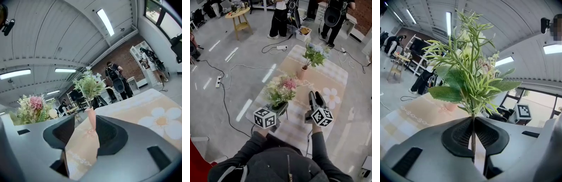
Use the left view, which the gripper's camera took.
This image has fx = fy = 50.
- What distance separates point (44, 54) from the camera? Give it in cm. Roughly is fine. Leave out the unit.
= 127
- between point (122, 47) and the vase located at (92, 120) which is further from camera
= point (122, 47)
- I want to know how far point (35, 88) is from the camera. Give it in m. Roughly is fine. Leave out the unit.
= 2.50
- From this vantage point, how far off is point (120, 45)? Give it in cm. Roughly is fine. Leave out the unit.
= 231
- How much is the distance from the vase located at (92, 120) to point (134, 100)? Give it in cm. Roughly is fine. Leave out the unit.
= 35
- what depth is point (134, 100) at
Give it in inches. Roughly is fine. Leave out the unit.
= 14
